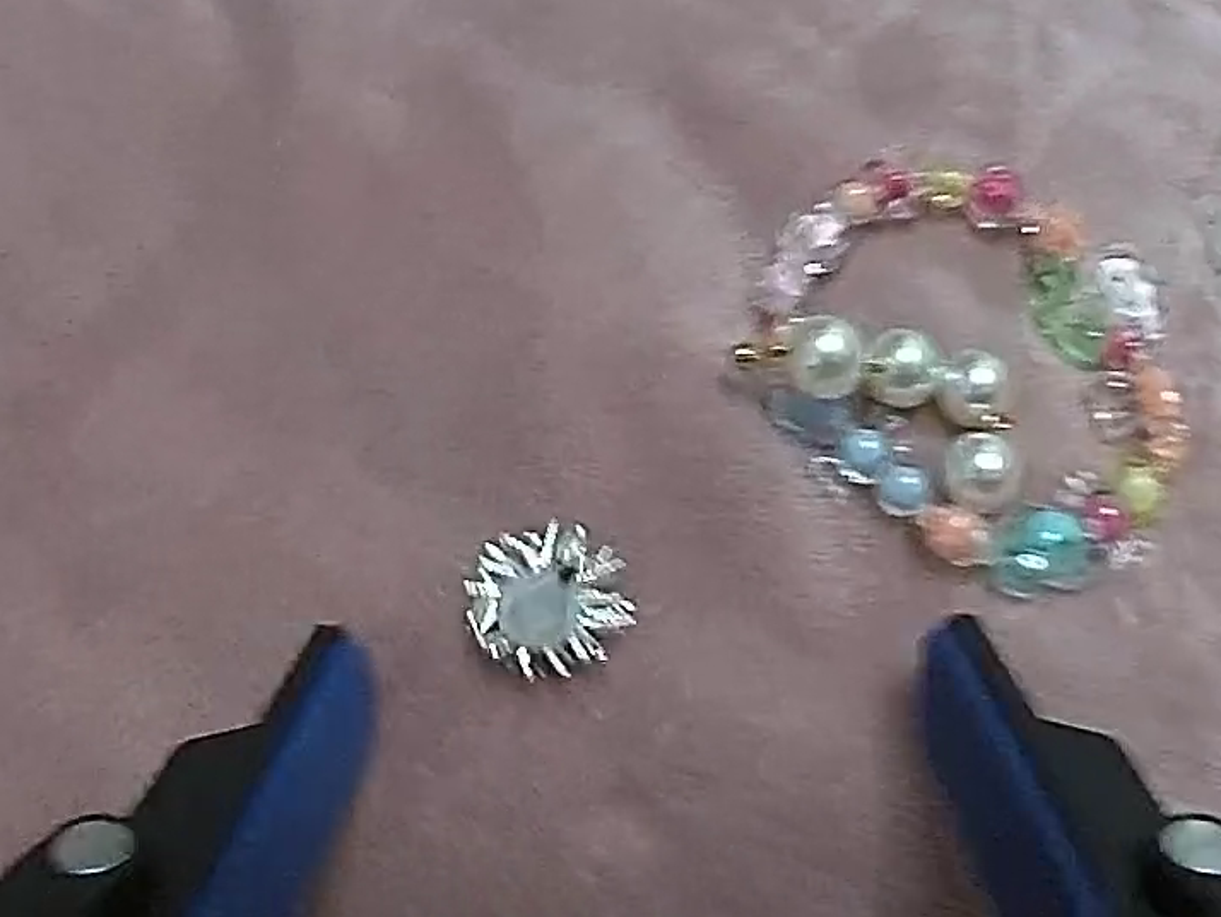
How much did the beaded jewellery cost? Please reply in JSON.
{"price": null, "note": "The price can't be told from the photo."}
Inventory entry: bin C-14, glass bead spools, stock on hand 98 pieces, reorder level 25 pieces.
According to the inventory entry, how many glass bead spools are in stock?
There are 98 pieces in stock.
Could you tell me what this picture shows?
Two blue-and-black gripper fingers are open over a soft pinkish fabric, where a spiky silver ornament and a colourful string of beads are lying.
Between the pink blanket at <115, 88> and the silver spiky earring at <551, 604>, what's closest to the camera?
The silver spiky earring
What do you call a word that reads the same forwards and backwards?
It is called a palindrome.
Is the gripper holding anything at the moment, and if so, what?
No, nothing is held.
